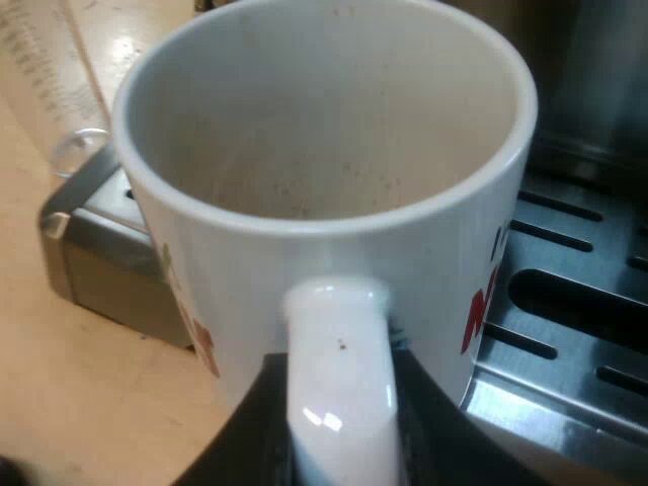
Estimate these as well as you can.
the surface at (x=316, y=307)/the surface at (x=44, y=105) closer to camera	the surface at (x=316, y=307)
the surface at (x=23, y=151) camera range	36.5 cm
the surface at (x=410, y=168) distance from the surface at (x=586, y=272)	9.0 cm
the surface at (x=410, y=168) distance from viewpoint	17.1 cm
the surface at (x=553, y=152) camera depth	25.6 cm
farther of the surface at (x=427, y=19) and the surface at (x=586, y=272)	the surface at (x=586, y=272)
distance from the surface at (x=23, y=151) to the surface at (x=316, y=307)	32.5 cm
